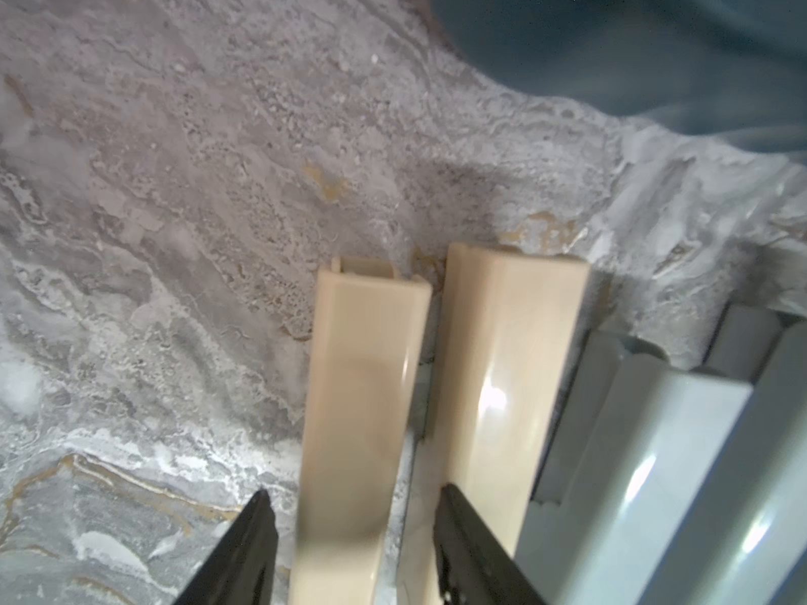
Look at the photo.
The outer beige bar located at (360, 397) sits 3.2 centimetres from the gripper's fingertips.
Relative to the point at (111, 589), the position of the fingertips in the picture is higher.
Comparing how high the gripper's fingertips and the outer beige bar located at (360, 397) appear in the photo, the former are lower.
